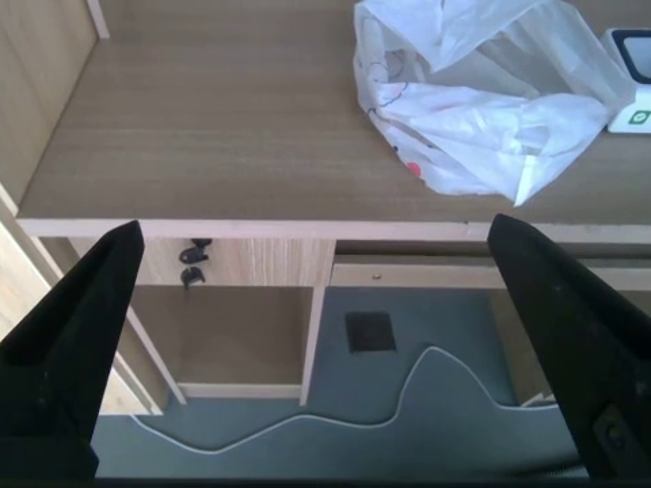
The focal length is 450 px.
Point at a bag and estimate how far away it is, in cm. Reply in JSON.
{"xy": [457, 115], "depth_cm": 38.9}
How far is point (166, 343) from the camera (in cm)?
82.0
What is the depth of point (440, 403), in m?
1.030
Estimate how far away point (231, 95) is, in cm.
53.5
